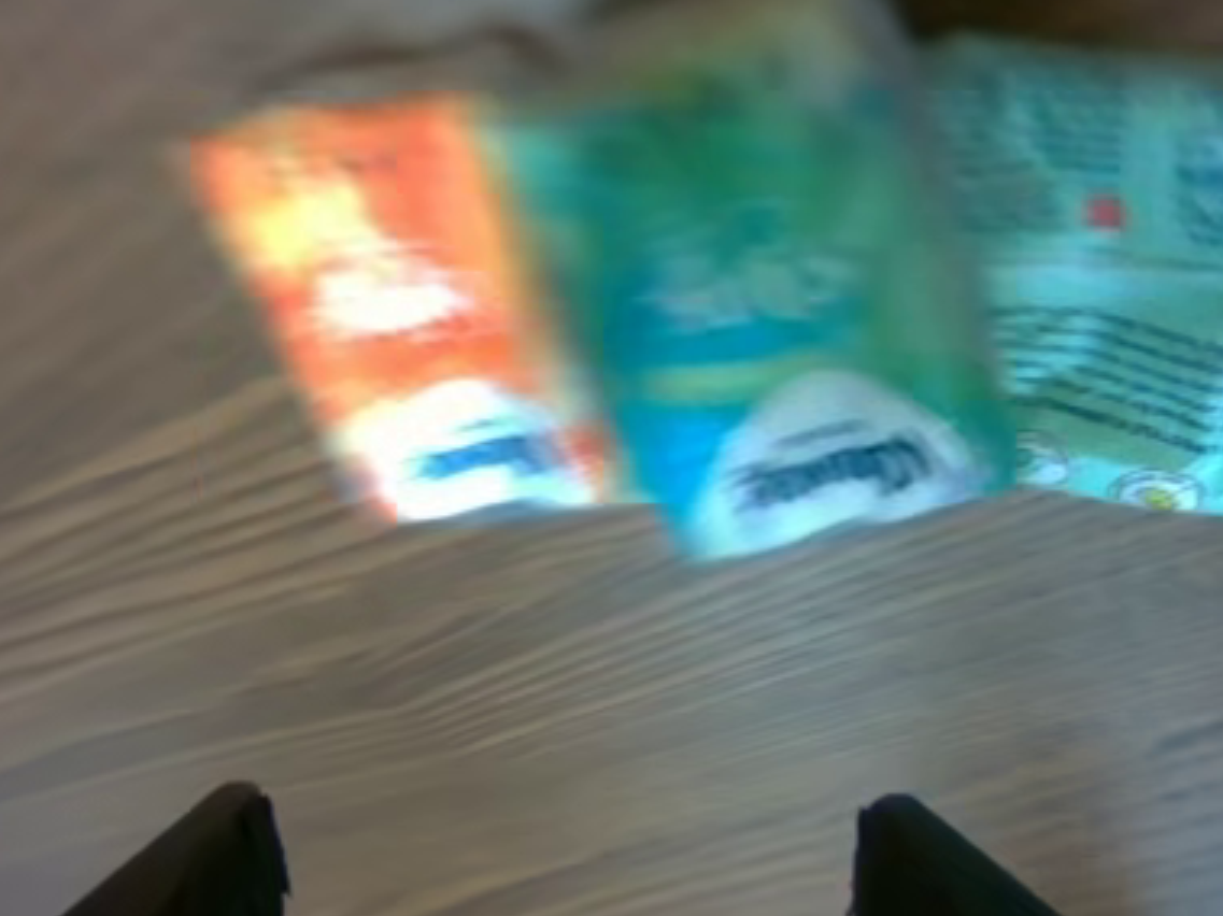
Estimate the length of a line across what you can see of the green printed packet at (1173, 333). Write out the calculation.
Actual span ≈ 6.5 cm
Endpoints: (1171, 509), (1178, 58)
Apparent span = √((1178 − 1171)² + (509 − 58)²) = 451 px
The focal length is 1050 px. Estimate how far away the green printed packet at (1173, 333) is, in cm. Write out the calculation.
Distance = focal length × actual span / apparent span = 1050 × 6.5 / 451 = 15.1 cm
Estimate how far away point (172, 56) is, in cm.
17.6
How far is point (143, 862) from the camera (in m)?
0.075
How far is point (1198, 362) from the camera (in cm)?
14.7
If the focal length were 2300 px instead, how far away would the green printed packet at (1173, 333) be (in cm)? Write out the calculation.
Distance = focal length × actual span / apparent span = 2300 × 6.5 / 451 = 33.1 cm
